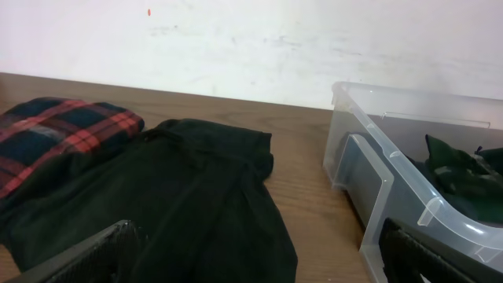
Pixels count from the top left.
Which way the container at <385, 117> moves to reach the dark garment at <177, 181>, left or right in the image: left.
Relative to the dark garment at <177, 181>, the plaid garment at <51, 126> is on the left in the image.
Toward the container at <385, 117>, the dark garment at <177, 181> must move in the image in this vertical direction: up.
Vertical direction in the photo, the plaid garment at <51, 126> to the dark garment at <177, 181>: down.
